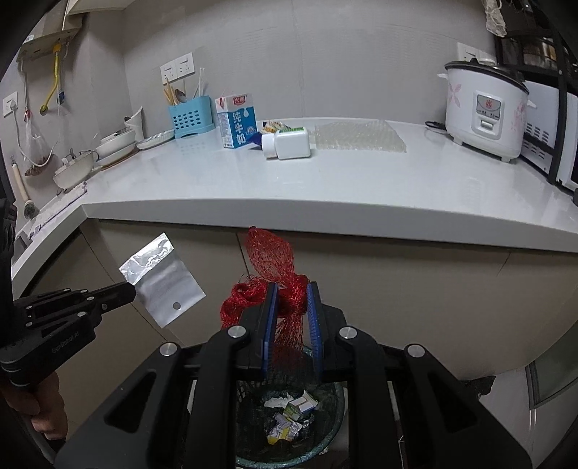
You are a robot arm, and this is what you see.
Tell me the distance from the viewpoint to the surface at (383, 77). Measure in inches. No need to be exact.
20 inches
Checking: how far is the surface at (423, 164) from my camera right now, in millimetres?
279 millimetres
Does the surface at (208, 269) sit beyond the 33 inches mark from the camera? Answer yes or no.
No
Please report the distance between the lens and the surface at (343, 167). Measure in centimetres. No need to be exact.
27 centimetres
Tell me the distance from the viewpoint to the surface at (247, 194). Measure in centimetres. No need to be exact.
23 centimetres
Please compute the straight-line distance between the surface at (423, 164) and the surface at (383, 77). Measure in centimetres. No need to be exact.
44 centimetres
